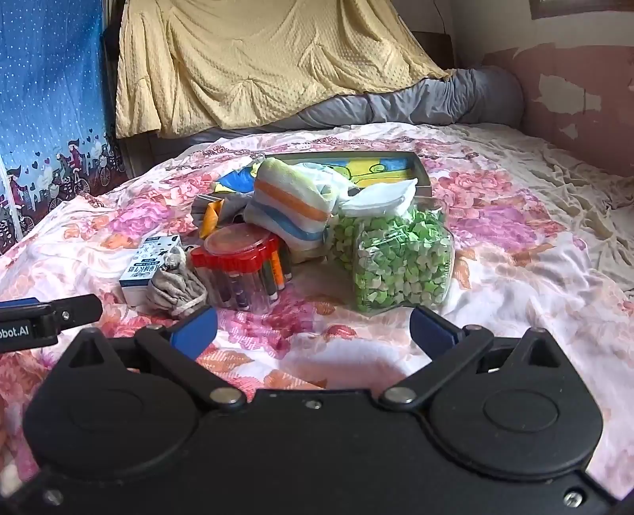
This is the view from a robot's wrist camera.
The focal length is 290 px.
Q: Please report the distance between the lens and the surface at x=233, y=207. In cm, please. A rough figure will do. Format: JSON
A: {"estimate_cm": 36}
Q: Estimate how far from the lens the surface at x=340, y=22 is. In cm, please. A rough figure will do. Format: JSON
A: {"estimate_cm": 132}
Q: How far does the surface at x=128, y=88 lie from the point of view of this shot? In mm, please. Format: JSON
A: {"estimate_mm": 1080}
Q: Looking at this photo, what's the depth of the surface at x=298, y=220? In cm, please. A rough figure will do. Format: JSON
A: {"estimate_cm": 30}
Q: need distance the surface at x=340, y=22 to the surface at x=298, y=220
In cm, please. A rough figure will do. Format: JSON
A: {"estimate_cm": 168}
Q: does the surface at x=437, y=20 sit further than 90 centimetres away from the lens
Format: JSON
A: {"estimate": true}
